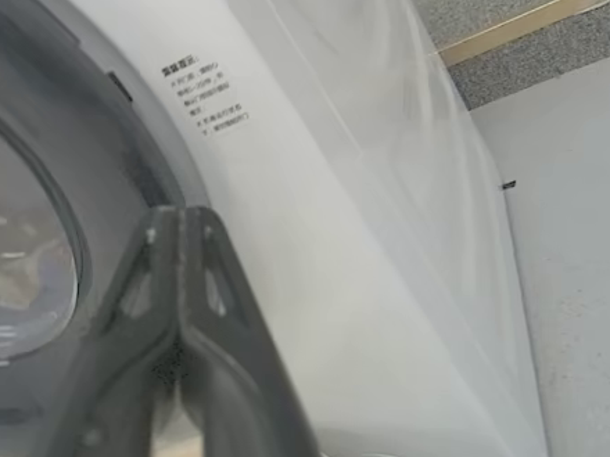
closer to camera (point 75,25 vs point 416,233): point 75,25
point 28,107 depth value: 0.345 m
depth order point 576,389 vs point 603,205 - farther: point 603,205
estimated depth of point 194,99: 0.367 m
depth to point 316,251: 0.432 m
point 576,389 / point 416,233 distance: 0.294 m
